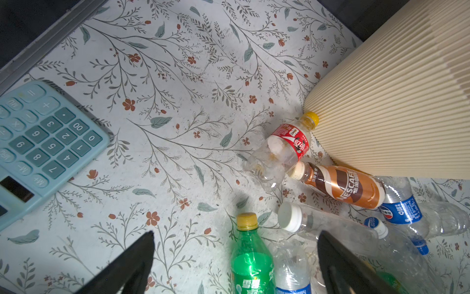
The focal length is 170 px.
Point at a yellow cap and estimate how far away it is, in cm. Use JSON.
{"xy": [247, 221], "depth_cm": 23.1}
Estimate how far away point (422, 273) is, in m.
0.30
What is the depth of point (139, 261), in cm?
8.0
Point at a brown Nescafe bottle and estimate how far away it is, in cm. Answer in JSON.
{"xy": [353, 187], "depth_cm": 27.5}
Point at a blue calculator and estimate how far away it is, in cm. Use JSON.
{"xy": [51, 139], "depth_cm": 20.4}
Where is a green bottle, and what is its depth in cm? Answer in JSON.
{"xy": [252, 264], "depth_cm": 21.3}
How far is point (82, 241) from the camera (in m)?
0.21
